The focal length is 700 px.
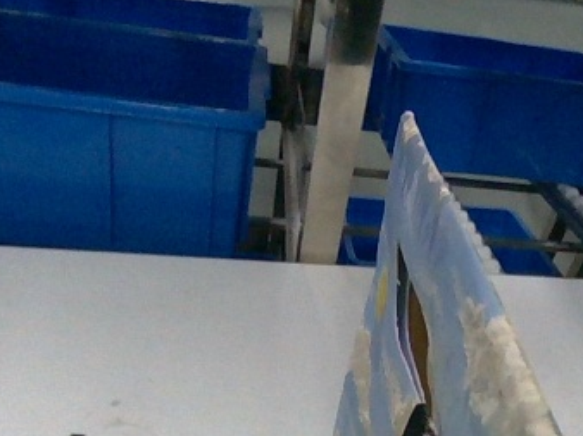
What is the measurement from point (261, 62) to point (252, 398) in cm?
47.0

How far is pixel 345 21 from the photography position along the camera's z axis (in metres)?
0.548

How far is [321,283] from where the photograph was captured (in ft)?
2.176

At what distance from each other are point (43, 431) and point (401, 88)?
2.348 feet

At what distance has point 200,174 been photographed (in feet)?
2.317

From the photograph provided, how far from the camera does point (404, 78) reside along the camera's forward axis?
3.348ft

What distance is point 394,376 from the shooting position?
14.0cm

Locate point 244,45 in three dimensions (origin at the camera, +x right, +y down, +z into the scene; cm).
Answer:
(-6.0, -23.1, 97.5)

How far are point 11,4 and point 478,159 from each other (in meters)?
0.782

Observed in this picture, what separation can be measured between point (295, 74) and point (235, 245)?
1.899 feet

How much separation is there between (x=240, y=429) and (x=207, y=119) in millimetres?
298

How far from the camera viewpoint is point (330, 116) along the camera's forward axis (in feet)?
1.957

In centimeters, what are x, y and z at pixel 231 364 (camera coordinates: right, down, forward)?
(-4.7, 12.1, 57.3)

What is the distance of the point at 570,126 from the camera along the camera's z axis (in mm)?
1047

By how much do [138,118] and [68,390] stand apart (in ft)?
0.867

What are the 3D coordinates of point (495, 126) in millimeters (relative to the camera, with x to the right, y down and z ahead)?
(313, -140, 1048)

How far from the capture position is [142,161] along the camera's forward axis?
0.697 metres

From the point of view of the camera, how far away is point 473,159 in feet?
3.521
